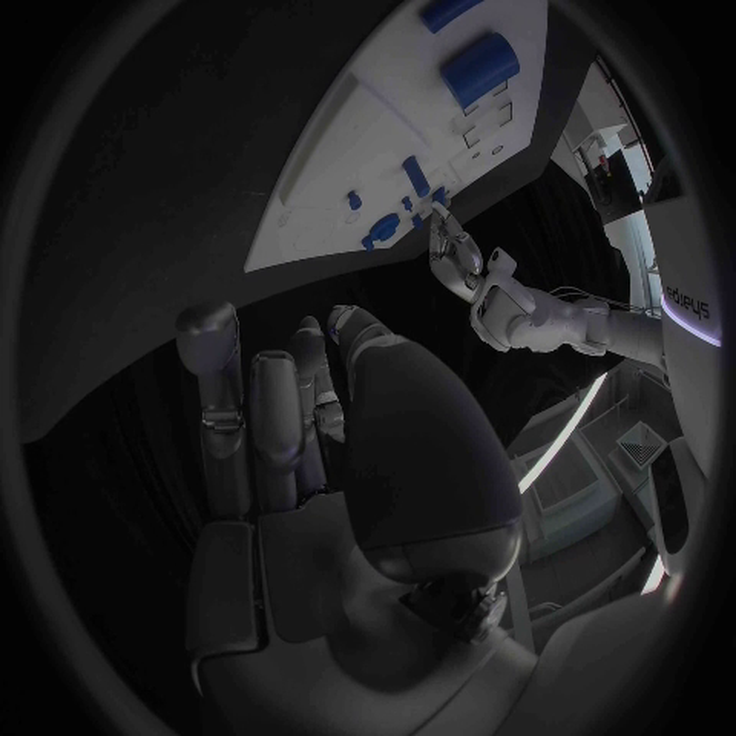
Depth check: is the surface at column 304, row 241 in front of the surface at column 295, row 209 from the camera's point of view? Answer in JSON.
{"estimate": false}
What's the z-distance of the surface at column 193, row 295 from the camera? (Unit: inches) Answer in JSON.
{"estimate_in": 7.9}
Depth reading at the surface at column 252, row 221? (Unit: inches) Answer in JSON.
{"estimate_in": 6.8}
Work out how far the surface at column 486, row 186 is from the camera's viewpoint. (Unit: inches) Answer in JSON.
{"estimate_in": 15.1}
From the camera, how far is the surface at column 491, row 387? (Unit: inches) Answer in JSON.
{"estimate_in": 39.1}
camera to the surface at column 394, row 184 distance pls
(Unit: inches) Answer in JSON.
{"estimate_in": 8.5}
